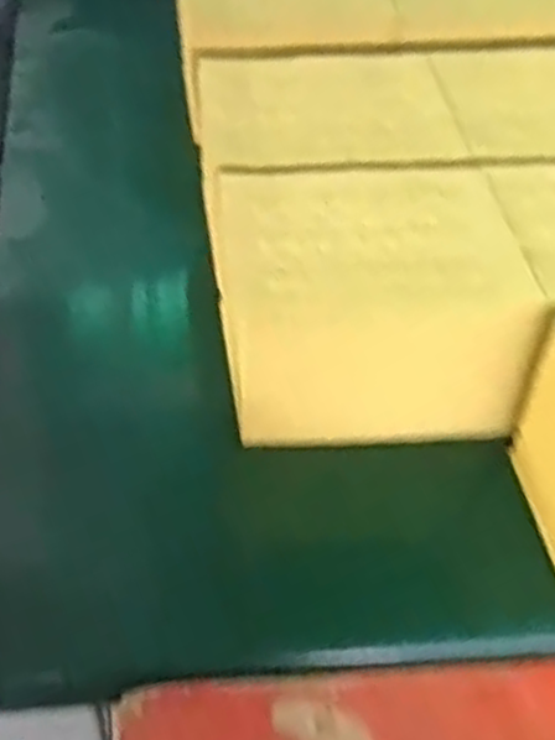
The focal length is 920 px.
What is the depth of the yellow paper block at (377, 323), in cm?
56.0
